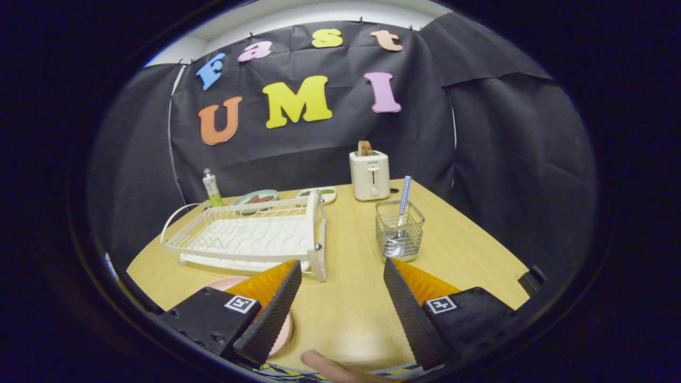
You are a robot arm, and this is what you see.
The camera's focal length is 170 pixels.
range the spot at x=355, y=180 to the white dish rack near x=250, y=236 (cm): 39
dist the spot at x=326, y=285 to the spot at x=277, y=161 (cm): 75
